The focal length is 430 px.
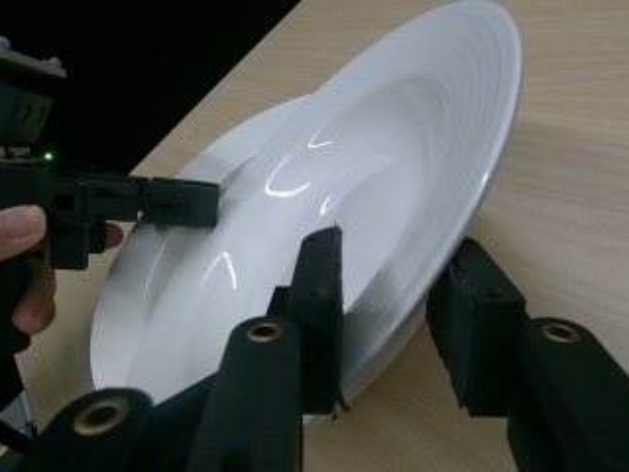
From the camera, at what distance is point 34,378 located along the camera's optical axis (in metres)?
0.33

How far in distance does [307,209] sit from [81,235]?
4.64 inches

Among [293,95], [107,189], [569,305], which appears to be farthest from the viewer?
[293,95]

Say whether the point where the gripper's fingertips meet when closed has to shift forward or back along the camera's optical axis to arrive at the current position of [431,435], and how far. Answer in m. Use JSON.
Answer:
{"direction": "forward", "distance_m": 0.052}

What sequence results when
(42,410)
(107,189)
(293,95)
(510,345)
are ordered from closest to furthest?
(510,345), (107,189), (42,410), (293,95)

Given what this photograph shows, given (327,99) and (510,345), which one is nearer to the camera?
(510,345)

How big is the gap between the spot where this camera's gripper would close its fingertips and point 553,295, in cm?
10.2

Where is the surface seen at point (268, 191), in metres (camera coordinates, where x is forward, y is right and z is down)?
(0.239, -0.025, -0.024)

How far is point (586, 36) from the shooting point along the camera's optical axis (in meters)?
0.25

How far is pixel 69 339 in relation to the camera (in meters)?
0.33

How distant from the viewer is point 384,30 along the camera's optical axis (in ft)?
1.22

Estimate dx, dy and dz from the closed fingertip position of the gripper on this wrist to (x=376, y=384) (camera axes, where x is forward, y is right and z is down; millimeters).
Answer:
(76, 10, 59)

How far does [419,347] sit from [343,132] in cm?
11.1

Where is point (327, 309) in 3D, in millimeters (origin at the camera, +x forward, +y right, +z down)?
(74, 2, 13)

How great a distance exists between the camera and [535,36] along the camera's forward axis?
0.27 meters

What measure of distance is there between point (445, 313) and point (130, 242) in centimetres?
22.3

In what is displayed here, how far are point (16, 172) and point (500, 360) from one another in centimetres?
21.5

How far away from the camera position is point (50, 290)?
25.5 centimetres

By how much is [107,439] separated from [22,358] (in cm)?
36.2

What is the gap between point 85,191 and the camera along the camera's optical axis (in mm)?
209

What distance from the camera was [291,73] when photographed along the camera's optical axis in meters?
0.41

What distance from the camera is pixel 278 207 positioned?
0.757ft

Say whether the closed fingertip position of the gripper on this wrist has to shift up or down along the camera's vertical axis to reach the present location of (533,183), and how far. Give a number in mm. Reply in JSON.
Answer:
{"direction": "up", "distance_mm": 33}

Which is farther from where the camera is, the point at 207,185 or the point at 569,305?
the point at 207,185

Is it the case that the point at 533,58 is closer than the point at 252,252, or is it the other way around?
the point at 252,252

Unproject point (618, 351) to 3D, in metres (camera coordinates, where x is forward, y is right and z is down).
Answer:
(0.147, 0.111, 0.042)

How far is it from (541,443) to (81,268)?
235 millimetres
